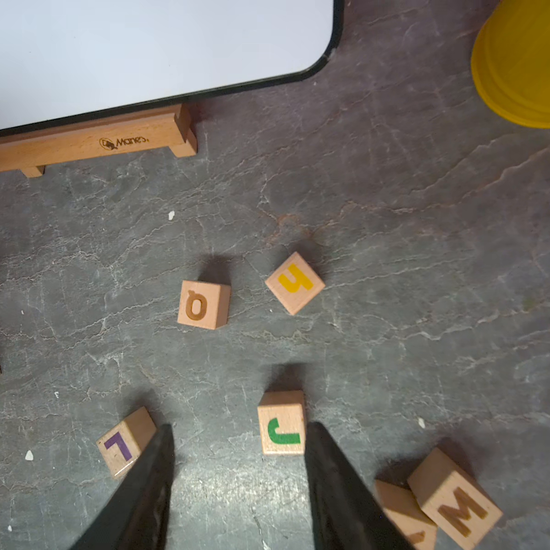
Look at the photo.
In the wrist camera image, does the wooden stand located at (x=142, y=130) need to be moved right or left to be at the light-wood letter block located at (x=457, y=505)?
right
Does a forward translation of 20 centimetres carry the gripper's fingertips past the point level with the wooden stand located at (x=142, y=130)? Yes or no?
yes
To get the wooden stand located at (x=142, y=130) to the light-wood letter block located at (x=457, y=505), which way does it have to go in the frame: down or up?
down
